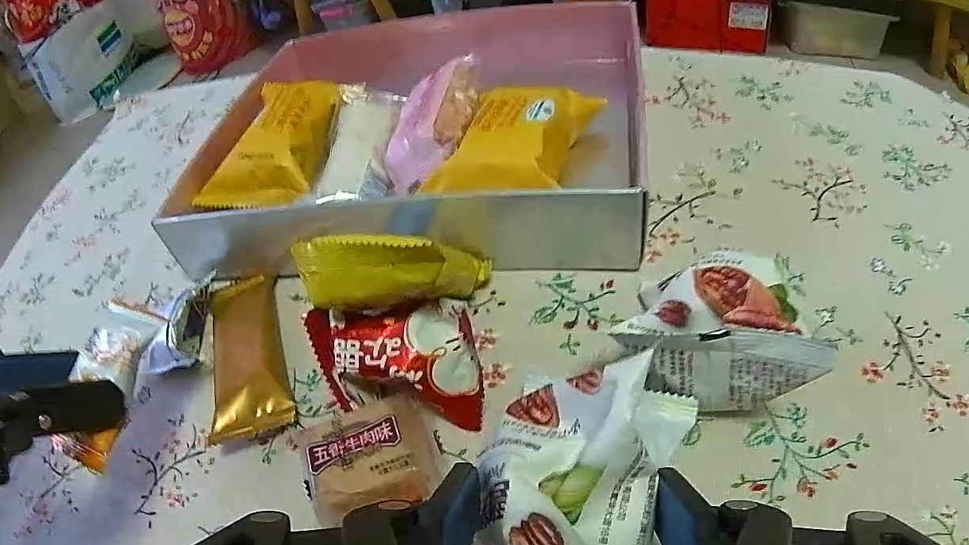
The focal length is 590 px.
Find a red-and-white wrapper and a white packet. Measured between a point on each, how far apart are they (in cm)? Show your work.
Red-and-white wrapper: at (421, 348), depth ≈ 20.5 cm
White packet: at (725, 331), depth ≈ 18.7 cm
Offset across the image ≈ 10.3 cm
Depth offset = 20.5 - 18.7 = 1.8 cm
Distance = √(offset across the image² + depth offset²) = √(10.3² + 1.8²) = 10.5 cm
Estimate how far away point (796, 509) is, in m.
0.194
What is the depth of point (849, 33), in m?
0.907
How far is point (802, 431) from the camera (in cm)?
21.2
